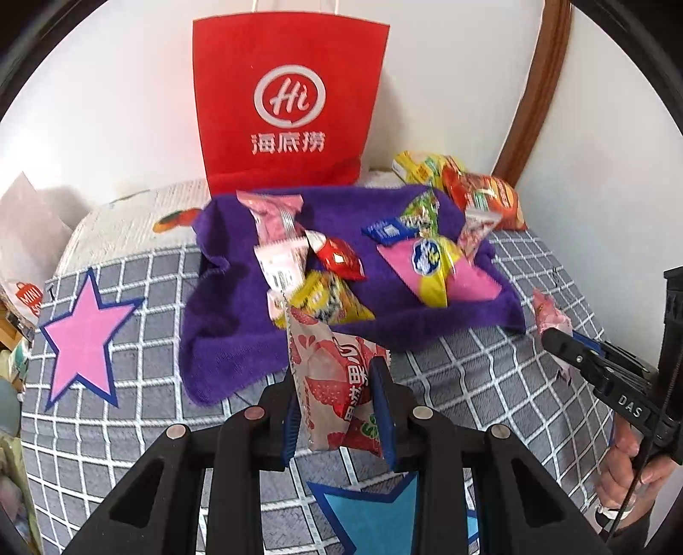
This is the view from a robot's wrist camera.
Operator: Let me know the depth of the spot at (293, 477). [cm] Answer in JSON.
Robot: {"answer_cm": 16.1}
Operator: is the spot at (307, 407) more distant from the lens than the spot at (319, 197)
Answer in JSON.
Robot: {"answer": false}
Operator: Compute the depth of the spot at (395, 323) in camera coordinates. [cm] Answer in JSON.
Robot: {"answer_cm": 21.6}
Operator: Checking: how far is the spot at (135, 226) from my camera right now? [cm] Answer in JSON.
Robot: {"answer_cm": 29.8}
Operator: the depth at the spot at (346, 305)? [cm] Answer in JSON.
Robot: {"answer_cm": 21.5}
